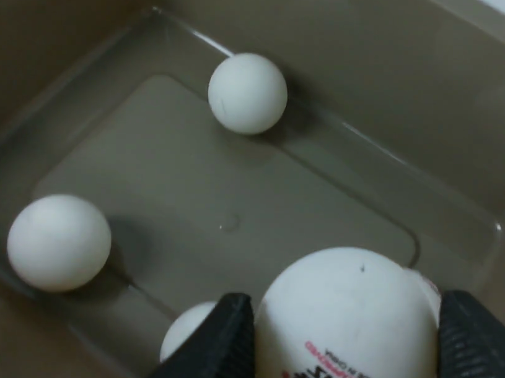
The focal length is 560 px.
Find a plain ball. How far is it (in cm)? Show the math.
Position in the image: (59, 233)
Edge pixels: (24, 208), (93, 277)
Span in the image = sqrt((93 - 24)^2 + (277 - 208)^2) = 98 px
Actual span ≈ 3.9 cm
Depth = focal length * actual span / span in the image = 560 * 3.9 / 98 = 22.3 cm
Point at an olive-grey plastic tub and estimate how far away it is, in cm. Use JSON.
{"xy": [461, 154], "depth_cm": 28.5}
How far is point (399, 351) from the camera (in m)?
0.106
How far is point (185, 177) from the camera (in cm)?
28.3
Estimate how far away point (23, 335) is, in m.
0.205
